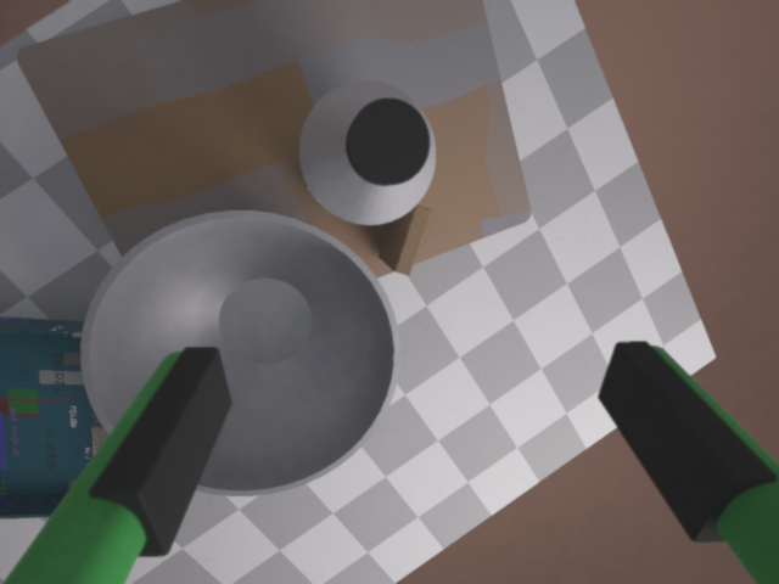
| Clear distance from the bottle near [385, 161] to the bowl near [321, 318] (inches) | 0.4 |
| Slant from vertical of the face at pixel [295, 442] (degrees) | 22 |
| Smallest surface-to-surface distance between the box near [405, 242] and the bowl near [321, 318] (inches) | 0.6 |
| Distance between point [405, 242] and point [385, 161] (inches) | 4.6 |
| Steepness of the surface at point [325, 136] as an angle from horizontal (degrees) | 59 |
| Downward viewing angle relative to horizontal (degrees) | 73 |
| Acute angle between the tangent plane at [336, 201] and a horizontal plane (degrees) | 59 |
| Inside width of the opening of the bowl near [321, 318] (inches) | 6.7 |
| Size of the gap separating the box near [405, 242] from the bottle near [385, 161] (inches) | 0.4 |
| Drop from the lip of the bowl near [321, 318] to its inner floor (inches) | 3.3 |
